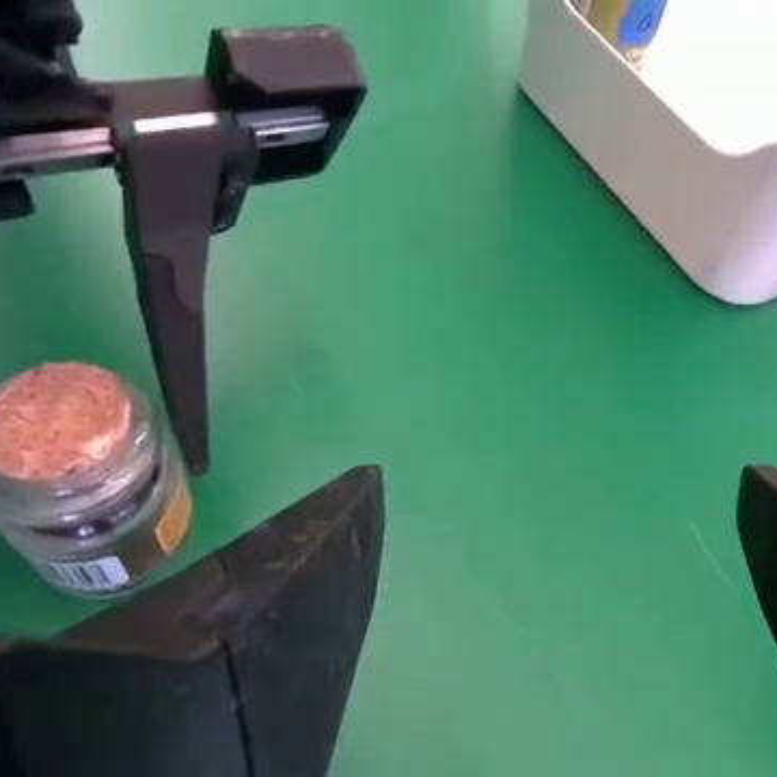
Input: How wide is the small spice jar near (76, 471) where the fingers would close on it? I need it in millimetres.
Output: 54
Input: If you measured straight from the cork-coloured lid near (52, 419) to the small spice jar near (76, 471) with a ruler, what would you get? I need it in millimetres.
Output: 13
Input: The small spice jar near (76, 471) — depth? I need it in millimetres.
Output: 144
